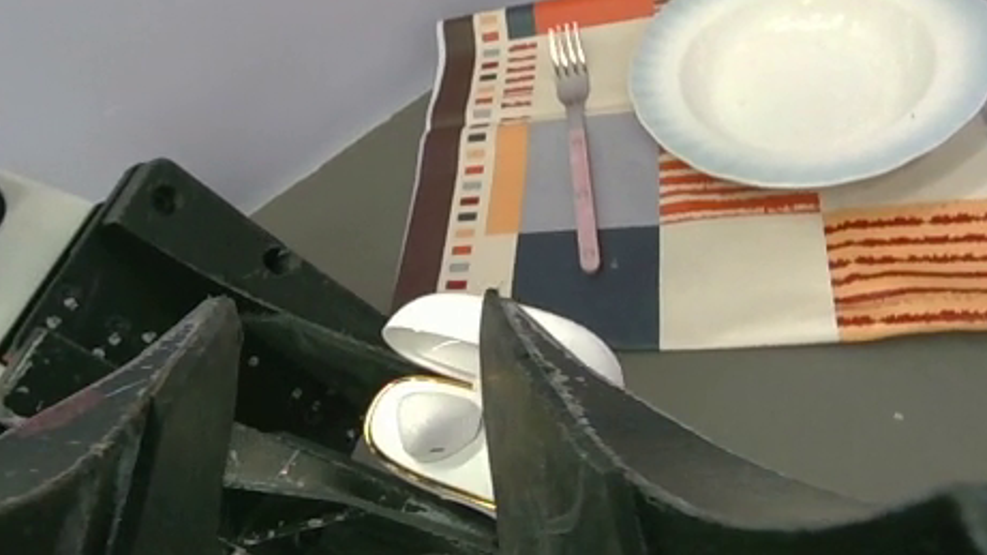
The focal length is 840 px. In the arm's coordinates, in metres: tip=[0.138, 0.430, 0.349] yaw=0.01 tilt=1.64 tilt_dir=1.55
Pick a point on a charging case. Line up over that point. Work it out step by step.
Charging case: at (427, 431)
Where the gripper would land: (433, 430)
Error right in the picture ≈ -0.002 m
Error up in the picture ≈ 0.000 m
Picture right, in the arm's axes = (cos(yaw), sin(yaw)) = (cos(0.01), sin(0.01)) = (1.000, 0.010)
Picture up, in the arm's axes = (-sin(yaw), cos(yaw)) = (-0.010, 1.000)
Move = error right × picture right + error up × picture up = -0.002 × (1.000, 0.010) + 0.000 × (-0.010, 1.000) = (-0.002, 0.000) m
New position = tip + move = (0.138, 0.430) + (-0.002, 0.000) = (0.136, 0.430) m
Distance to move = √((-0.002)² + 0.000²) = 0.002 m
Lined up already (within 0.02 m)? 0.002 < 0.02, so yes
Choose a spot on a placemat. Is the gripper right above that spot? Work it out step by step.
Placemat: at (949, 243)
Where the gripper would land: (433, 430)
Error right in the picture ≈ 0.218 m
Error up in the picture ≈ 0.204 m
Picture right, in the arm's axes = (cos(yaw), sin(yaw)) = (cos(0.01), sin(0.01)) = (1.000, 0.010)
Picture up, in the arm's axes = (-sin(yaw), cos(yaw)) = (-0.010, 1.000)
Move = error right × picture right + error up × picture up = 0.218 × (1.000, 0.010) + 0.204 × (-0.010, 1.000) = (0.216, 0.206) m
New position = tip + move = (0.138, 0.430) + (0.216, 0.206) = (0.354, 0.636) m
Distance to move = √(0.216² + 0.206²) = 0.298 m
Lined up (within 0.02 m)? 0.298 ≥ 0.02, so no
